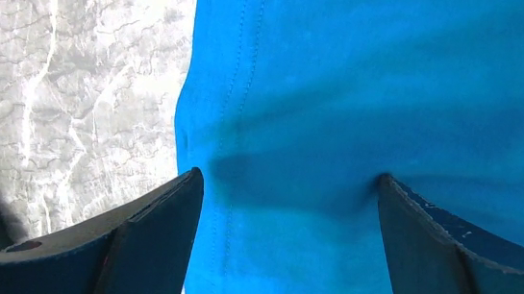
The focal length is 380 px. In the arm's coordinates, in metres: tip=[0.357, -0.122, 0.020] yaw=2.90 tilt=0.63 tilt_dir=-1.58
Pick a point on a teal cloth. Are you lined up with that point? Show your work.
Teal cloth: at (424, 43)
Where the gripper would land, going straight down: (292, 176)
Error right in the image ≈ 0.047 m
Error up in the image ≈ 0.054 m
Image right, in the arm's axes = (cos(yaw), sin(yaw)) = (cos(2.90), sin(2.90)) = (-0.971, 0.239)
Image up, in the arm's axes = (-sin(yaw), cos(yaw)) = (-0.239, -0.971)
Move = error right · image right + error up · image up = 0.047 · (-0.971, 0.239) + 0.054 · (-0.239, -0.971) = (-0.059, -0.041) m
New position = tip + move = (0.357, -0.122) + (-0.059, -0.041) = (0.298, -0.163) m
Distance to move = √((-0.059)² + (-0.041)²) = 0.072 m
Lined up (within 0.02 m)? 0.072 ≥ 0.02, so no
